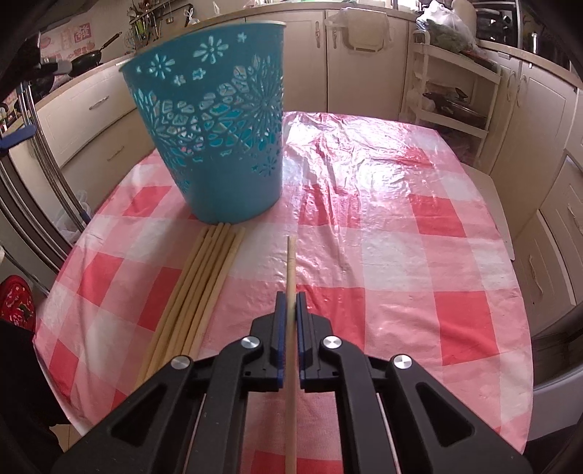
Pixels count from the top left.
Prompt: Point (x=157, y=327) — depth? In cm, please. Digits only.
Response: 13.5

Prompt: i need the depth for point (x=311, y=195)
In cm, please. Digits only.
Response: 21.4

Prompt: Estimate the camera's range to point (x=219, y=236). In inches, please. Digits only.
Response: 7.4

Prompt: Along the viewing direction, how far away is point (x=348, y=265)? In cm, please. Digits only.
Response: 16.2

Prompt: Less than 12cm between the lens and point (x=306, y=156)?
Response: No.

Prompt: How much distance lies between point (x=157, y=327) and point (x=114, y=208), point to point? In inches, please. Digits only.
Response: 8.0

